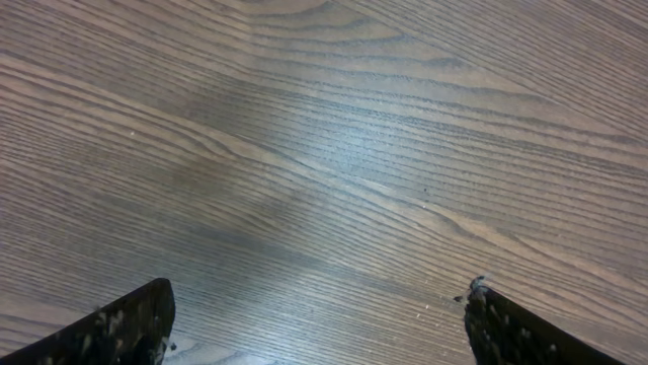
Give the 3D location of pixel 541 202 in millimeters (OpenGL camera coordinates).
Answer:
(192, -17, -289)

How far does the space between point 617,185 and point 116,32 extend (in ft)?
1.424

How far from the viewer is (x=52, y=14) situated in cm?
22.2

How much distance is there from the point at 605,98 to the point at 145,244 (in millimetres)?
406

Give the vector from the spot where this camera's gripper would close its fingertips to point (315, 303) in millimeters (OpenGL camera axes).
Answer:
(-7, -64, -171)

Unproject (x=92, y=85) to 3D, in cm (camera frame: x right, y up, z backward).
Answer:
(-16.3, 6.9, -22.9)

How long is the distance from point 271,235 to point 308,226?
0.096 feet

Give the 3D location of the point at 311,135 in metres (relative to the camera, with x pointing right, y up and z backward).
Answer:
(-0.010, 0.037, -0.254)

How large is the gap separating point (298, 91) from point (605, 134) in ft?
0.912

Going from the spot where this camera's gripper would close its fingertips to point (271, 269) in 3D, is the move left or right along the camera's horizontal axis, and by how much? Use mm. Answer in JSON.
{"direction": "left", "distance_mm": 41}

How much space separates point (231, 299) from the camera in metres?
0.256

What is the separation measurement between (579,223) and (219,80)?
0.334m

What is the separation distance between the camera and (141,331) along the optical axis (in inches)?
3.12

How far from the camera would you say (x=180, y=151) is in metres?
0.241

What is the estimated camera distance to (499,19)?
10.59 inches

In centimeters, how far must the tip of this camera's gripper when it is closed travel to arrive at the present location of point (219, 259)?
17.8

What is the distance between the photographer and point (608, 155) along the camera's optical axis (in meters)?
0.295

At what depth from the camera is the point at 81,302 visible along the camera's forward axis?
24.0 centimetres

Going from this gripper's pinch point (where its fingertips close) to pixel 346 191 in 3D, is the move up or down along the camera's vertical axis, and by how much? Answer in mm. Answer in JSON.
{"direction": "up", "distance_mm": 28}

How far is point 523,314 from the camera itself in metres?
0.073

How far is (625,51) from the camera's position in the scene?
0.289 meters

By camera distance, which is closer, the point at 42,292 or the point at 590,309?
the point at 42,292

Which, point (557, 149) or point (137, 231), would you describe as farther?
point (557, 149)

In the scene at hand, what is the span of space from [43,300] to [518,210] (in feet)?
1.257

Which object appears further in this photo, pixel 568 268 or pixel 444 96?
pixel 568 268
